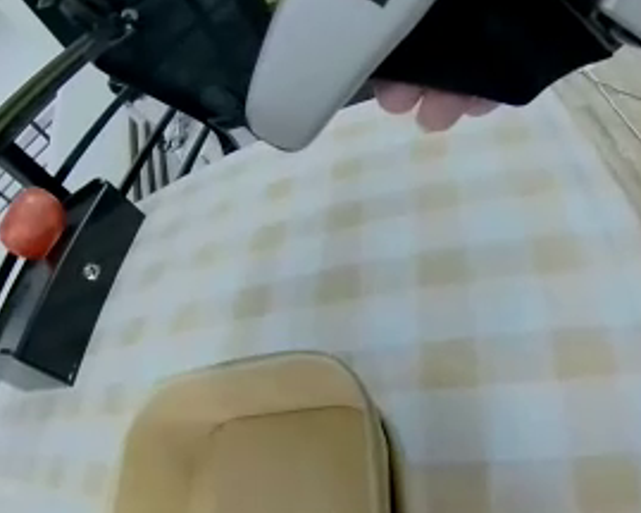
> Estimate the distance from the camera to the point at (232, 354). Measure in millimeters. Tell me briefly.
260 millimetres from the camera.
> Report the point-to-point distance between the point at (187, 454) and the point at (289, 201). Measure in millimeters. Tell me briefly.
About 254 millimetres, straight-line.
> What's the depth of the point at (427, 192) in this frame (millimeters)? Answer in a sentence.
The camera is 286 millimetres from the point at (427, 192).
> What depth does the camera see the point at (391, 168) at (millimeters)? Answer in a sentence.
It's roughly 326 millimetres from the lens.
> How much further from the lens than the point at (480, 449) is the point at (289, 201) (millimeters)? Tell me briefly.
212 millimetres, approximately.
> Depth to the point at (341, 380), please. Measure in millimeters. Tell me briefly.
About 138 millimetres.
> Would you say the point at (187, 454) sits under 90 millimetres away from the camera? (yes/no)
no
> Give the 3D distance separating the point at (480, 449) and the point at (232, 354). Measure in millimeters. Tell me briefly.
Just about 186 millimetres.
